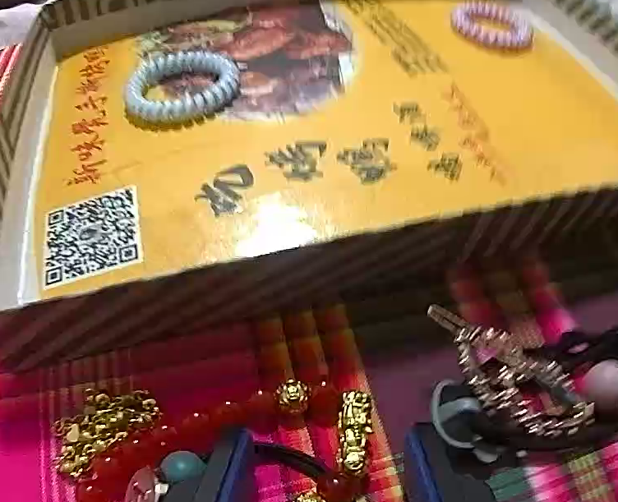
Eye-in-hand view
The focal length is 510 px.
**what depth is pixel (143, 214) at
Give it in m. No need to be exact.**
I'd estimate 0.18 m.

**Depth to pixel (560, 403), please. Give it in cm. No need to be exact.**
Approximately 13 cm.

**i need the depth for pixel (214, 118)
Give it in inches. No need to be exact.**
About 8 in.

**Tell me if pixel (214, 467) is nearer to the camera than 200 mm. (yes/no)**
yes

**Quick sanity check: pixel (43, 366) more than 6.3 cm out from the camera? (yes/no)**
yes

